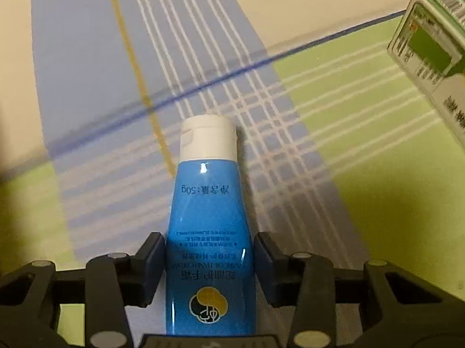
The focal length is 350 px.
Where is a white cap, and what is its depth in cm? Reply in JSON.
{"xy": [208, 139], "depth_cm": 16.0}
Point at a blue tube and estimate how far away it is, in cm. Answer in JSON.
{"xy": [209, 233], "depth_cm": 14.3}
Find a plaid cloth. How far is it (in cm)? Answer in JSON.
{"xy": [145, 15], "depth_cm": 21.6}
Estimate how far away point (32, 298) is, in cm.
7.0
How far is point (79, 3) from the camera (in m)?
0.229
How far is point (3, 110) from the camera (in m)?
0.212
